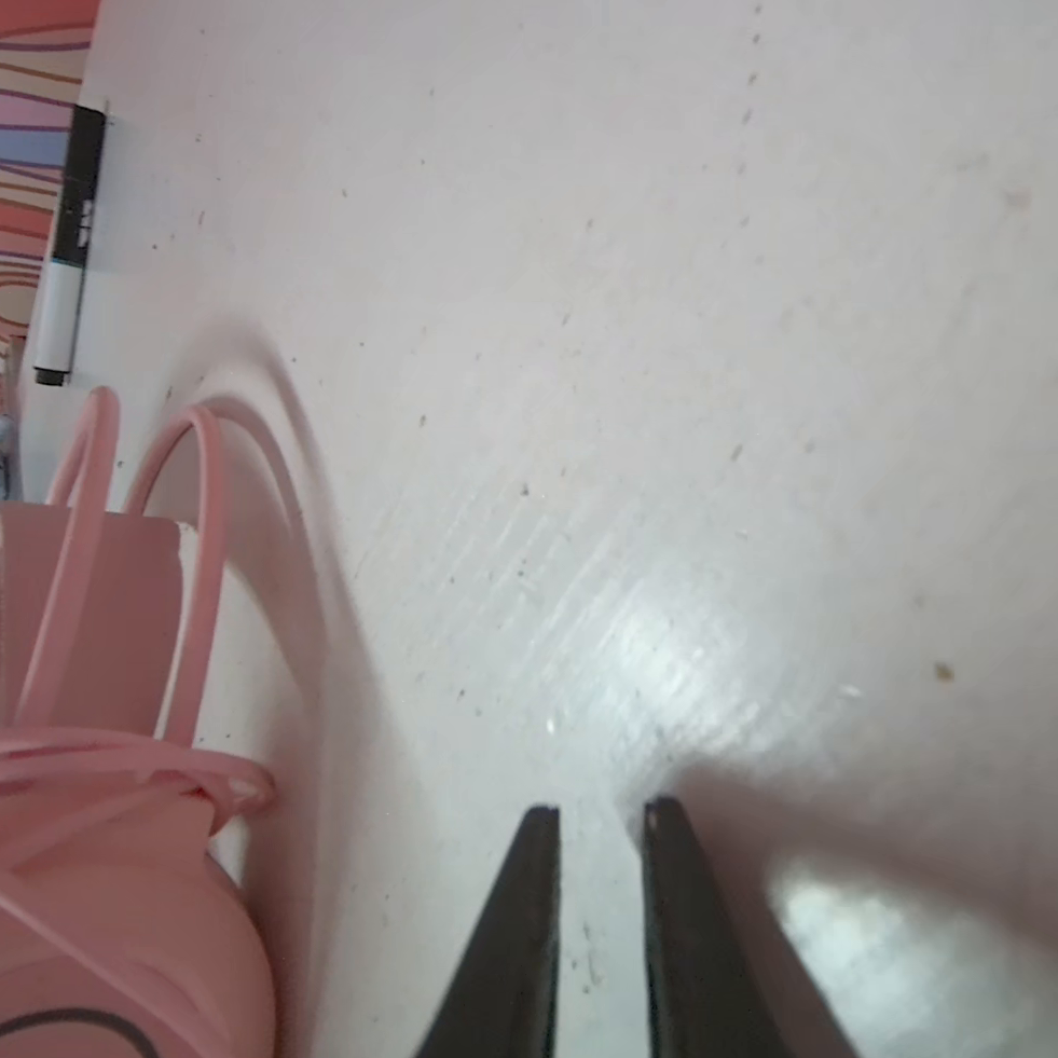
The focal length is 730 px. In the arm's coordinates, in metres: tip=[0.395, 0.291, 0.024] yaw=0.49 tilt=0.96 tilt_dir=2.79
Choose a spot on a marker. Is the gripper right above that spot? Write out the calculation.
Marker: at (51, 347)
Spot straight below the gripper: (643, 824)
Offset right in the image ≈ -0.419 m
Offset up in the image ≈ 0.150 m
Image right, in the arm's axes = (cos(yaw), sin(yaw)) = (cos(0.49), sin(0.49)) = (0.882, 0.471)
Image up, in the arm's axes = (-sin(yaw), cos(yaw)) = (-0.471, 0.882)
Move = offset right * image right + offset up * image up = -0.419 * (0.882, 0.471) + 0.150 * (-0.471, 0.882) = (-0.440, -0.065) m
New position = tip + move = (0.395, 0.291) + (-0.440, -0.065) = (-0.045, 0.226) m
Distance to move = sqrt((-0.440)^2 + (-0.065)^2) = 0.445 m
Lined up (within 0.02 m)? 0.445 >= 0.02, so no
